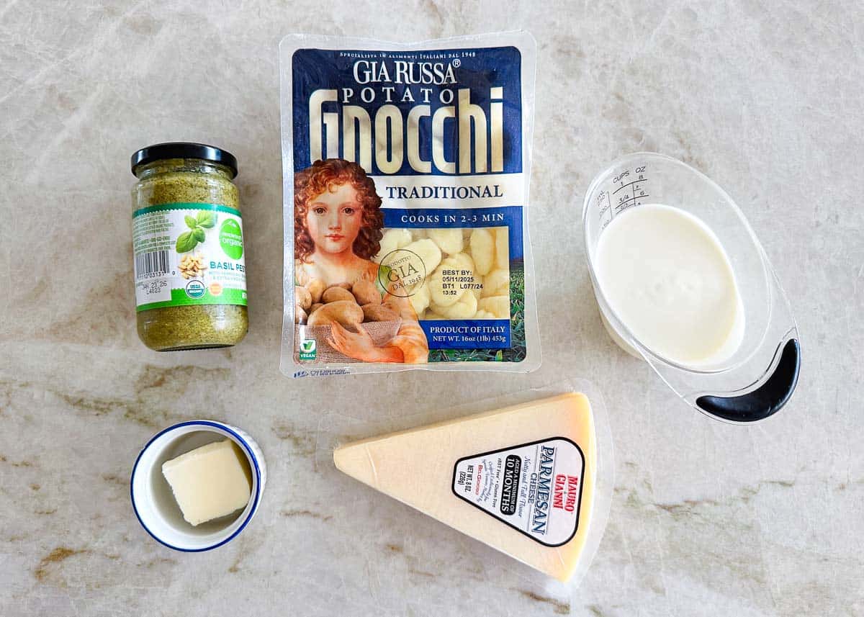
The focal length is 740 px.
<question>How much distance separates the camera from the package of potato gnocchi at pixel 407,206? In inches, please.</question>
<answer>The estimated depth of the package of potato gnocchi at pixel 407,206 from the camera is 16.7 in.</answer>
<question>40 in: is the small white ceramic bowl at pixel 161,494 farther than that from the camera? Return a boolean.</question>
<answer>False</answer>
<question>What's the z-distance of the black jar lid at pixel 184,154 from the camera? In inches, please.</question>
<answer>Looking through the camera, the black jar lid at pixel 184,154 is about 15.5 in away.</answer>
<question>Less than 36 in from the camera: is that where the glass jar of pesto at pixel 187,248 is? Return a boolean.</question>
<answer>True</answer>
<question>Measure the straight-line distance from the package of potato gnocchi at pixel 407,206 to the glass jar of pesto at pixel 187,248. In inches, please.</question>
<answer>Between the package of potato gnocchi at pixel 407,206 and the glass jar of pesto at pixel 187,248, the distance is 4.8 in.</answer>
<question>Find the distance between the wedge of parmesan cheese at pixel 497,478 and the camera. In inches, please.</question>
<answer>The distance from the camera to the wedge of parmesan cheese at pixel 497,478 comes out to 16.7 in.</answer>
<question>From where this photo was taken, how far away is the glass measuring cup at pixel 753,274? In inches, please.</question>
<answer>The range from the camera to the glass measuring cup at pixel 753,274 is 16.6 in.</answer>
